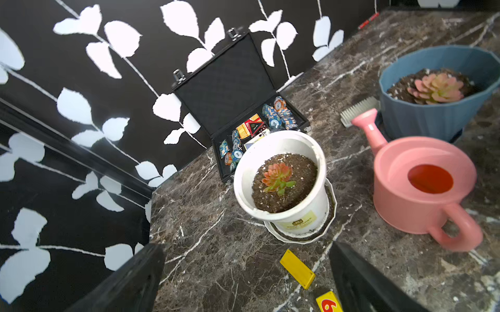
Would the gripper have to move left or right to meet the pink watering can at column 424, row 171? right
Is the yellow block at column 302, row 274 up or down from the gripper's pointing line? down
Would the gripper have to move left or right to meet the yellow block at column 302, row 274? right
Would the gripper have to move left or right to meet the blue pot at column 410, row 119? right
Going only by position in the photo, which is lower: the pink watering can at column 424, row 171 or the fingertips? the fingertips
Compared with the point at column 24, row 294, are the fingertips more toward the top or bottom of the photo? top
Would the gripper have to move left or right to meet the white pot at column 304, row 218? right
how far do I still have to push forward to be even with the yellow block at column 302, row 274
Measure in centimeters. approx. 12.1 centimeters
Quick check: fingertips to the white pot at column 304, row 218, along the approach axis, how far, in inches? approx. 6.1 inches
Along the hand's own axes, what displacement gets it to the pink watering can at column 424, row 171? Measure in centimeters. 22.8 centimeters to the right / 3.4 centimeters down / 12.5 centimeters forward
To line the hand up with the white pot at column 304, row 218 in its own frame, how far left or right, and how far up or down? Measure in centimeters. 10.0 centimeters to the right / 14.0 centimeters down
